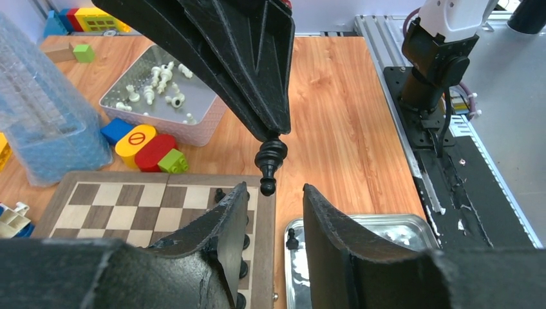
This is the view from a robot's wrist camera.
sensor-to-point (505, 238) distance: 35.2 cm
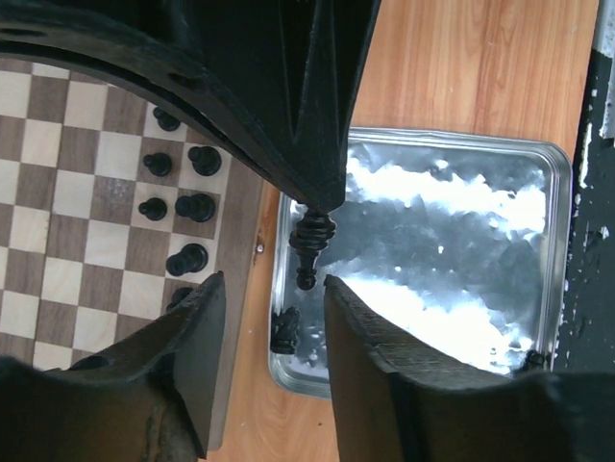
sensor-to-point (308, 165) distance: 13.4 cm
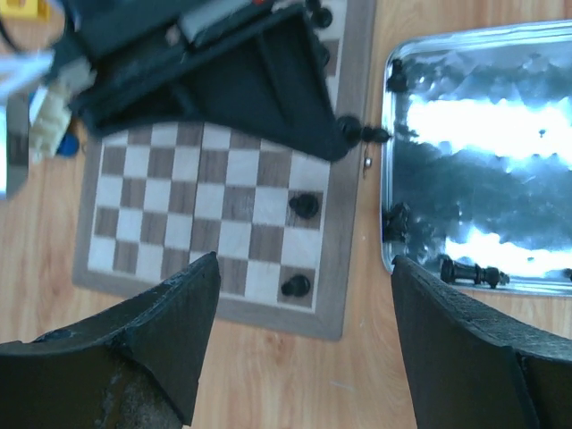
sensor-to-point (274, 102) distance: 17.9 cm
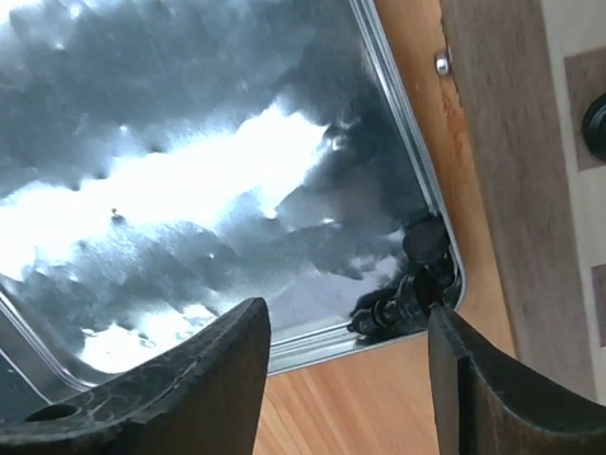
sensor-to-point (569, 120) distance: 13.4 cm
